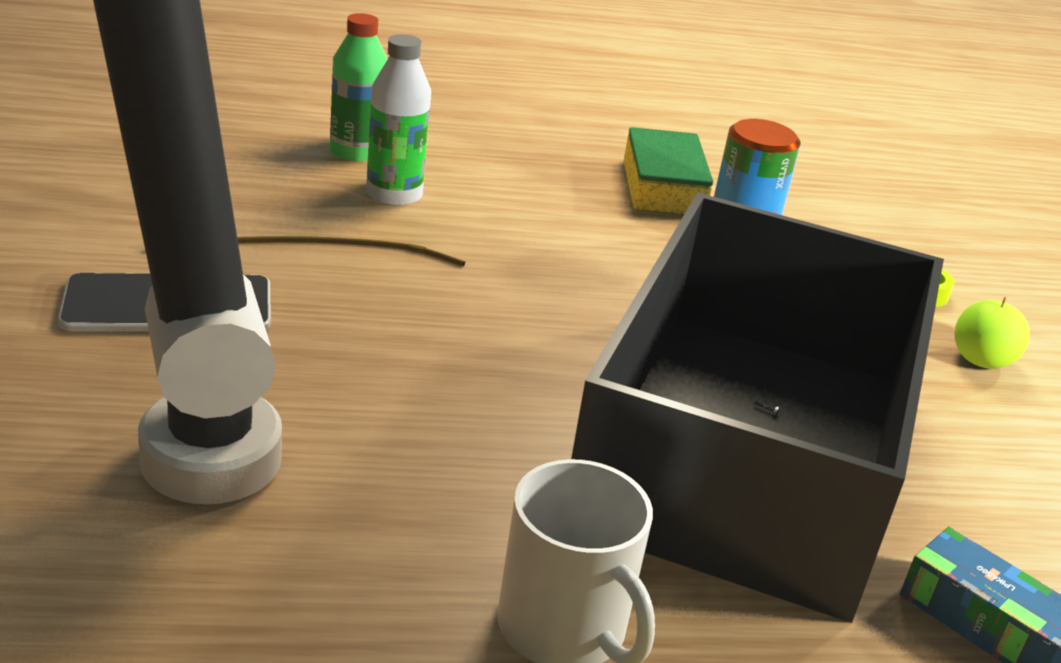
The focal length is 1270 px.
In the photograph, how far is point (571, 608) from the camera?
0.72 metres

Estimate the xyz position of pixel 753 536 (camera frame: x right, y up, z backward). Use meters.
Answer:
(0.142, -0.130, -0.804)

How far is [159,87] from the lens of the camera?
67.9cm

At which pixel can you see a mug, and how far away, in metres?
(572, 583), 0.711 metres

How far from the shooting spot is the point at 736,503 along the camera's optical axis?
79.7cm

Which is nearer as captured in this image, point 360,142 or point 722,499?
point 722,499

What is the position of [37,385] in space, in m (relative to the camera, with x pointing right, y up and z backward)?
(-0.355, -0.039, -0.912)

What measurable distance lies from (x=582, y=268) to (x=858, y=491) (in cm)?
44.3

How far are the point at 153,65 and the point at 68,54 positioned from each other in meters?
0.81

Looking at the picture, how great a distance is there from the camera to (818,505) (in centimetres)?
77.6

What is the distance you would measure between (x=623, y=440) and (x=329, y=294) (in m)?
0.36

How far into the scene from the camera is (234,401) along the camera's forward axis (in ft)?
2.61

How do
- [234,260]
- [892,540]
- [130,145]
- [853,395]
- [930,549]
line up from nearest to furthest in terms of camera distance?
[130,145] < [234,260] < [930,549] < [892,540] < [853,395]

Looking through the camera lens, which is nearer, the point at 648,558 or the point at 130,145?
the point at 130,145

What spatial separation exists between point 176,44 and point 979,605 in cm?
58.4

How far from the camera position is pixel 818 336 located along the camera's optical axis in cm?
105.1

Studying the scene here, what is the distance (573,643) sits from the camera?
2.420 feet

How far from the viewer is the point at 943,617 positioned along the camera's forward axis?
0.82 m
